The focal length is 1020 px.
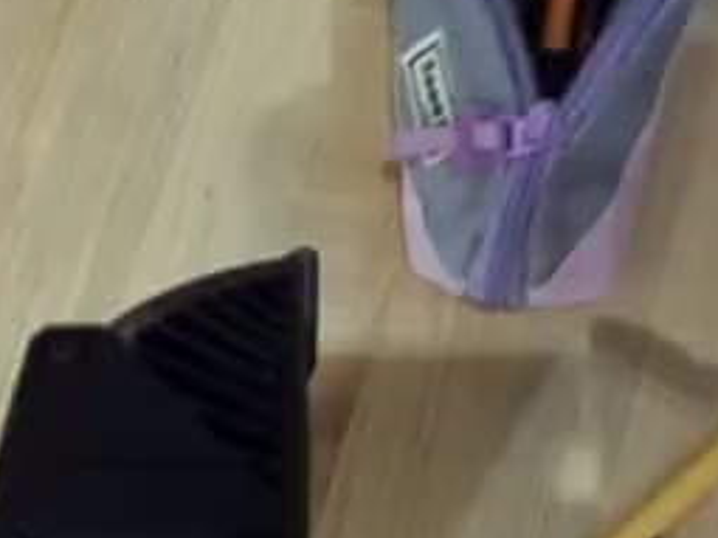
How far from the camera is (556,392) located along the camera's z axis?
0.362m

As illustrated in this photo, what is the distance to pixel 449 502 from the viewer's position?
35.5cm

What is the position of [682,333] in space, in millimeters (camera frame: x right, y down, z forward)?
(113, 22, 366)

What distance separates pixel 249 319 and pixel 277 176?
0.707ft

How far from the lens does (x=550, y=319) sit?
36.7 cm

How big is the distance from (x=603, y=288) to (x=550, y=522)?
0.081 meters

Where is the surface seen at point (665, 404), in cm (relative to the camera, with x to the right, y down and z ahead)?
(10.6, 4.6, 36.2)

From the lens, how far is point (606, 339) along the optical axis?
14.41 inches

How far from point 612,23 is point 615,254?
0.295ft

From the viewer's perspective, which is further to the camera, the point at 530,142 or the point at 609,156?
the point at 609,156

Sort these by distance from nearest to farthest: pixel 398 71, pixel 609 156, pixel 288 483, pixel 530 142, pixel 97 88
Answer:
pixel 288 483
pixel 530 142
pixel 609 156
pixel 398 71
pixel 97 88

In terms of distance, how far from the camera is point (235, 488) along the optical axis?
128 millimetres

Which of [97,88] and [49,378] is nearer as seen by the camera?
[49,378]

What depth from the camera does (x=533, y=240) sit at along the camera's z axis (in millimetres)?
315

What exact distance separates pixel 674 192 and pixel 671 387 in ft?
0.230

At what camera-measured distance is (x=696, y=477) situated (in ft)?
1.149

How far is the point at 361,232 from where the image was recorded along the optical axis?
0.372 metres
